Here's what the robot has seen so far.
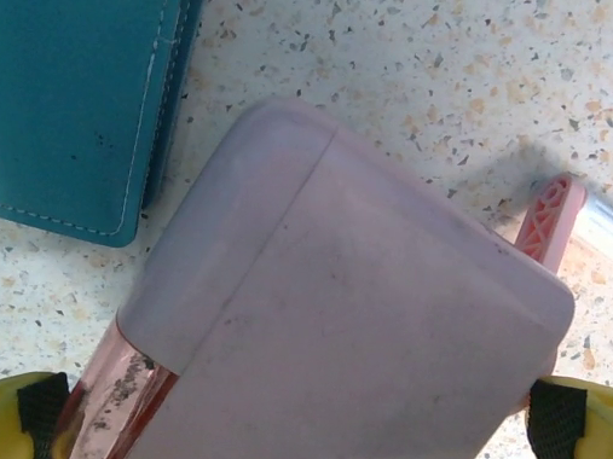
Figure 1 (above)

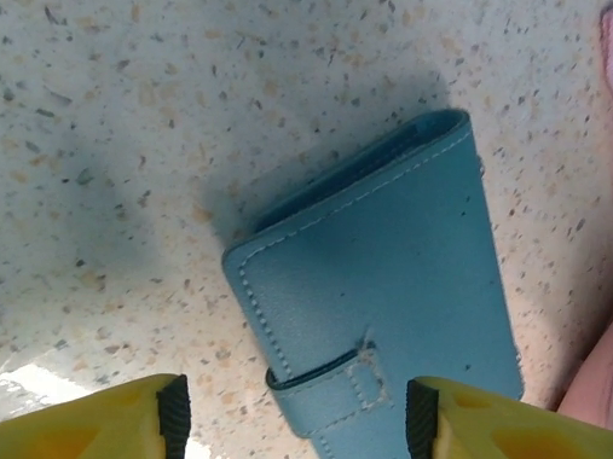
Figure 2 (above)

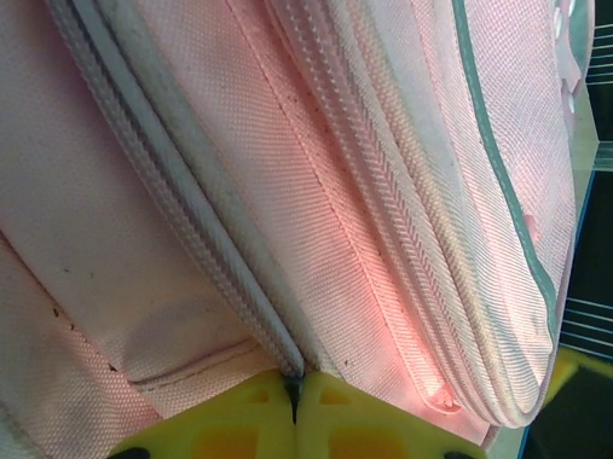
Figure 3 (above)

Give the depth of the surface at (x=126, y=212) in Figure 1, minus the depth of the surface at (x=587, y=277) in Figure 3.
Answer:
-0.653 m
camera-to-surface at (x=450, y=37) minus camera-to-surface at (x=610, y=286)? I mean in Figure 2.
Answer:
-0.075 m
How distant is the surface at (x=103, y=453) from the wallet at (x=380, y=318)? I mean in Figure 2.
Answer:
0.079 m
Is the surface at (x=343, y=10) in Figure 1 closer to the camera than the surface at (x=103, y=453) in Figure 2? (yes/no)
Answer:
no
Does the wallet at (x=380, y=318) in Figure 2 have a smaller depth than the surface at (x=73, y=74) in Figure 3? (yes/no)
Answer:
no
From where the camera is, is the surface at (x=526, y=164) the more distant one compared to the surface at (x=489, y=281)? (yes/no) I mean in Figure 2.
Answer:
yes
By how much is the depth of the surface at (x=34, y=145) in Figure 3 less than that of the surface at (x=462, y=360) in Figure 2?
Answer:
0.074 m
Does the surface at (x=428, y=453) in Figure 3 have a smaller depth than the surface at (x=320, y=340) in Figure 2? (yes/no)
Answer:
yes
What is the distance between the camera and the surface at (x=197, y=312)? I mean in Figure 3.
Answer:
0.089 m
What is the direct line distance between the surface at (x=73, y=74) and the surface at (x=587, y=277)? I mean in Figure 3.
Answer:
0.849 m
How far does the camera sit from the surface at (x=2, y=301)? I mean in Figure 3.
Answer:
0.071 m
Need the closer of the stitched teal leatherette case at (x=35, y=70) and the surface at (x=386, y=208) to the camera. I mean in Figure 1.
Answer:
the surface at (x=386, y=208)
